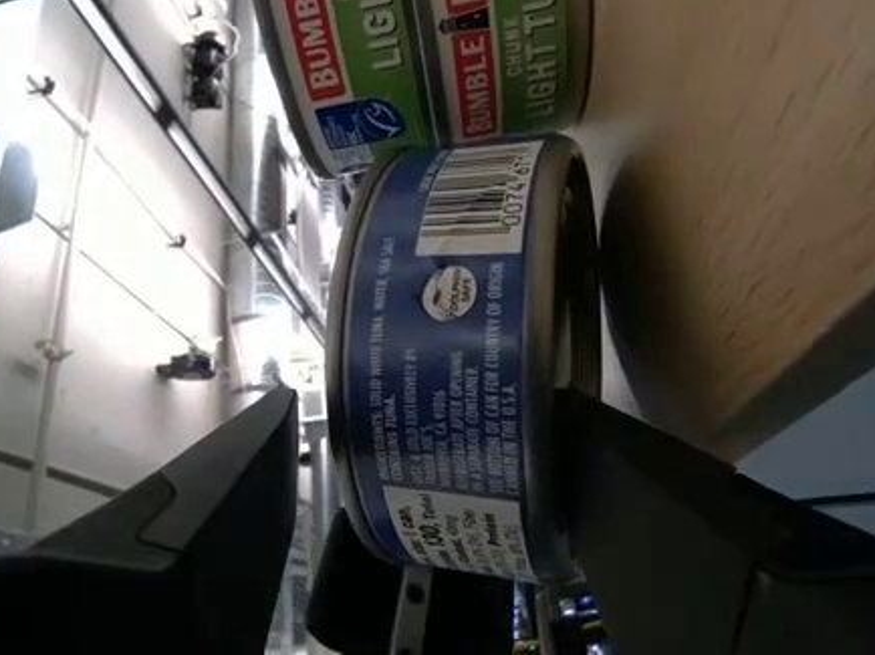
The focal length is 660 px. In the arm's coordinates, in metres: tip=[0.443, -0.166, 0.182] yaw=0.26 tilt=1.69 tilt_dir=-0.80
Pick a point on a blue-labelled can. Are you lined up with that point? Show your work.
Blue-labelled can: pixel (466, 341)
Going straight down, the gripper lands at: (427, 407)
Error right in the image ≈ -0.014 m (as if seen from straight overhead; perspective puts the point's pixel right of the landing spot)
Error up in the image ≈ -0.002 m
Image right, in the arm's axes = (cos(yaw), sin(yaw)) = (cos(0.26), sin(0.26)) = (0.966, 0.257)
Image up, in the arm's axes = (-sin(yaw), cos(yaw)) = (-0.257, 0.966)
Move = error right × image right + error up × image up = -0.014 × (0.966, 0.257) + (-0.002) × (-0.257, 0.966) = (-0.013, -0.006) m
Target = tip + move = (0.443, -0.166) + (-0.013, -0.006) = (0.430, -0.172) m
Distance to move = √((-0.013)² + (-0.006)²) = 0.014 m
Lined up (within 0.02 m)? 0.014 < 0.02, so yes
